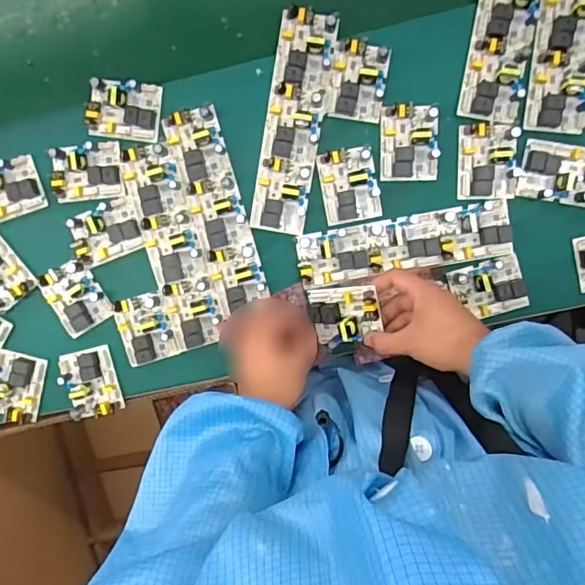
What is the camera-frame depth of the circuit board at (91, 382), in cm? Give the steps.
Edge pixels: (77, 351), (97, 417)
True size parallel to the image plane ≈ 8.3 cm
Size in the image = √((97 - 77)² + (417 - 351)²) = 69 px
Focal length ≈ 510 px
Depth = focal length × true size / size in the image = 510 × 8.3 / 69 = 61.3 cm
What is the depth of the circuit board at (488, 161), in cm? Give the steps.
Edge pixels: (488, 123), (488, 199)
True size parallel to the image plane ≈ 8.4 cm
Size in the image = 199 - 123 = 76 px
Depth = focal length × true size / size in the image = 510 × 8.4 / 76 = 56.4 cm
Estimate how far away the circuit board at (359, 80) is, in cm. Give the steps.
Edge pixels: (363, 39), (350, 120)
True size parallel to the image plane ≈ 8.9 cm
Size in the image = √((363 - 350)² + (120 - 39)²) = 82 px
Depth = focal length × true size / size in the image = 510 × 8.9 / 82 = 55.4 cm
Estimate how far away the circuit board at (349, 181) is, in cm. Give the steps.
Edge pixels: (342, 148), (356, 221)
True size parallel to the image plane ≈ 8.3 cm
Size in the image = √((356 - 342)² + (221 - 148)²) = 74 px
Depth = focal length × true size / size in the image = 510 × 8.3 / 74 = 57.2 cm
